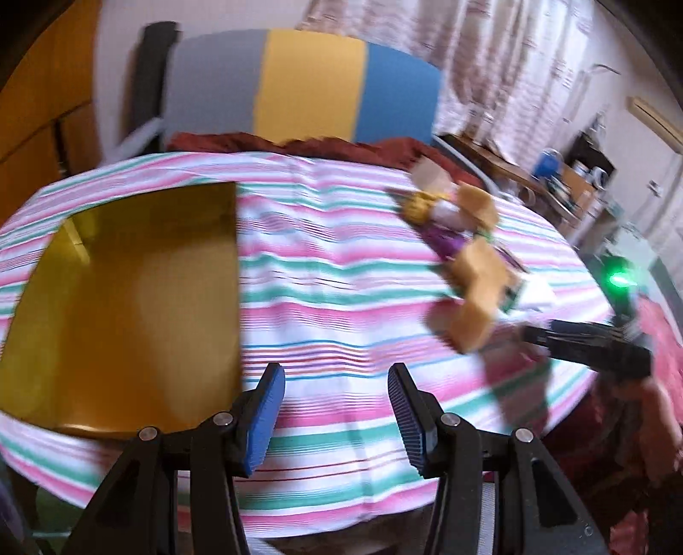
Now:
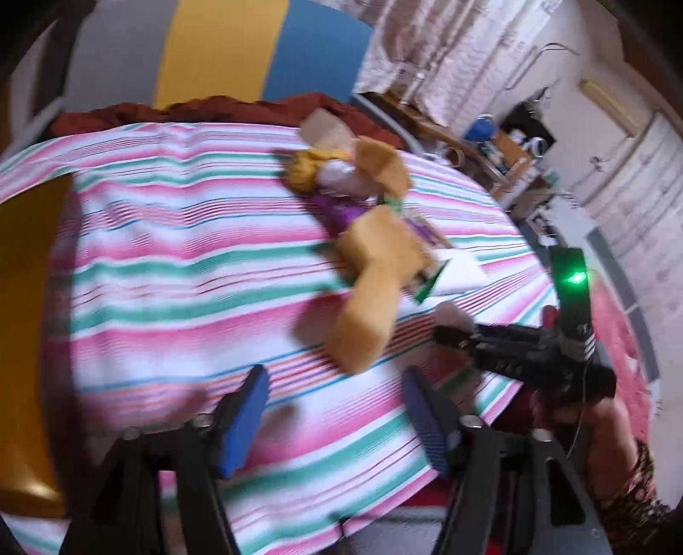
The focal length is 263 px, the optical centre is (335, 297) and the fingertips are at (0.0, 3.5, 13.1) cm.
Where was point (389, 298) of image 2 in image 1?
[491, 301]
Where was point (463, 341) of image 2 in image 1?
[540, 337]
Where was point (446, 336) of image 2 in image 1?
[527, 334]
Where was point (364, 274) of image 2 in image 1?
[472, 285]
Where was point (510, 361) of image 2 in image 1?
[575, 348]
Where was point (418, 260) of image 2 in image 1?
[507, 278]
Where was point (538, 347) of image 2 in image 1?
[595, 336]
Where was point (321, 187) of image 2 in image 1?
[433, 220]
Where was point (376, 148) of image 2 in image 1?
[474, 193]
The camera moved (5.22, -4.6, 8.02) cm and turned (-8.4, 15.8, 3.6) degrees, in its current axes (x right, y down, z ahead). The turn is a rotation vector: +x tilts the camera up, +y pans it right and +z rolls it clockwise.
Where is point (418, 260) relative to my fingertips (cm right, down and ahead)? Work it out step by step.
In image 1: (507, 278)
Lens distortion: too large to triangulate
Estimated depth ≈ 24.9 cm
Right of the camera ≈ 8.2 cm
Down from the camera ≈ -3.7 cm
From the fingertips = (right, down, depth) − fingertips = (8.2, -3.7, 24.9) − (0.0, 3.5, 13.1) = (8.2, -7.2, 11.8) cm
Between the fingers? no
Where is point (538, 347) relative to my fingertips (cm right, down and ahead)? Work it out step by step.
In image 1: (595, 336)
Lens distortion: large, but it has little effect on this depth
With the camera's turn undone = (595, 336) rotated by (8.4, -15.8, -3.6) degrees = (479, 282)
Parallax in y = 282 − 347 = -65 px
Pixels from centre = 282 − 297 = -15 px
Depth = (focal length × move down − pixels from centre × move ahead) / parallax = (263 × (-4.6) − (-15) × 8.02) / (-65) = (-1209.8 − (-120.3)) / (-65) = -1089.5 / (-65) = 16.8 cm
Right of the camera ≈ 16.9 cm
Down from the camera ≈ 4.1 cm
From the fingertips = (right, down, depth) − fingertips = (16.9, 4.1, 16.8) − (0.0, 3.5, 13.1) = (16.9, 0.6, 3.7) cm
Between the fingers? no
